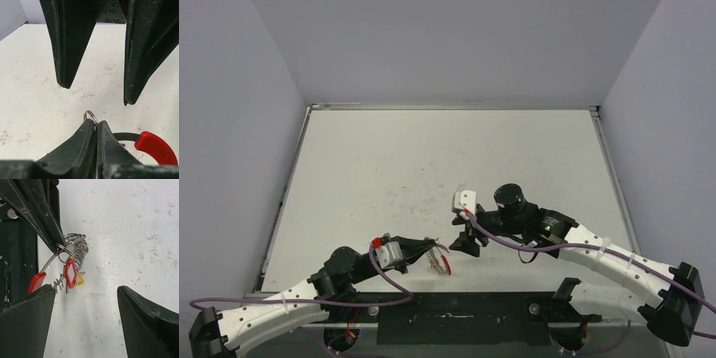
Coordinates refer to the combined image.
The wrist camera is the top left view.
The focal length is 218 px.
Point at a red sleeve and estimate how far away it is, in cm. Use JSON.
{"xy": [155, 147], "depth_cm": 17.0}
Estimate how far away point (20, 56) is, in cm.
68.4
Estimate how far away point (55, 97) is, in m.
0.500
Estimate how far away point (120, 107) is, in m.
0.441
